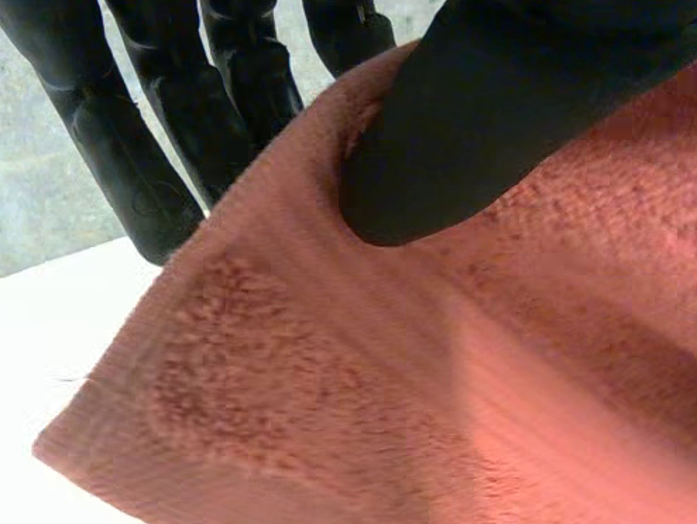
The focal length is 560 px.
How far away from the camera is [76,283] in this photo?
1.917ft

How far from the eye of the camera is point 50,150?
61.3 centimetres

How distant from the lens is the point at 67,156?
621mm

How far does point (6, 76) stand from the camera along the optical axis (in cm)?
57.4

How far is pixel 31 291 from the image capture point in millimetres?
588

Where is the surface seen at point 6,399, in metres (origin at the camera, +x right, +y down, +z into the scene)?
(-0.272, 0.109, 0.423)

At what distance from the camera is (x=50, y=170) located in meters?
0.620

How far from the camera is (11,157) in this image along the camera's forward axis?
1.978ft

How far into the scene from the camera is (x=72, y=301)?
545 millimetres

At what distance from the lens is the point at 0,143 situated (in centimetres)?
59.4

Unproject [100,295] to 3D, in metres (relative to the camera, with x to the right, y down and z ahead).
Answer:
(-0.249, 0.034, 0.544)

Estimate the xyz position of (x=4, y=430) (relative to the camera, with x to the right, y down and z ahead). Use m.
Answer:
(-0.251, 0.123, 0.389)
